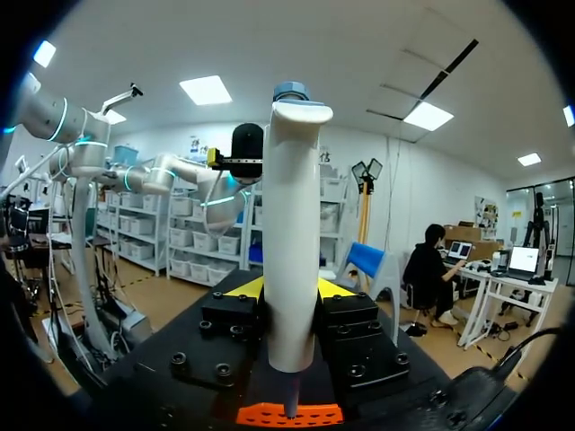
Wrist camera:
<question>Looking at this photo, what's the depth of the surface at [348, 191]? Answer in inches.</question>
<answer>88.6 in from the camera.</answer>
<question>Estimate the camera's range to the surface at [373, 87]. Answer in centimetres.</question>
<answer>I'd estimate 171.6 cm.</answer>
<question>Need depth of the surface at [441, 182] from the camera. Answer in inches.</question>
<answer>Estimated at 106.7 in.</answer>
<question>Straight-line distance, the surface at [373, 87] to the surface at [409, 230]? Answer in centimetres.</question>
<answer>~222.7 cm</answer>
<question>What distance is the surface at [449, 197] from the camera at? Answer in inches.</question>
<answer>Roughly 105.6 in from the viewpoint.</answer>
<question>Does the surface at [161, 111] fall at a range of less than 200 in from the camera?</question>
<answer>Yes</answer>
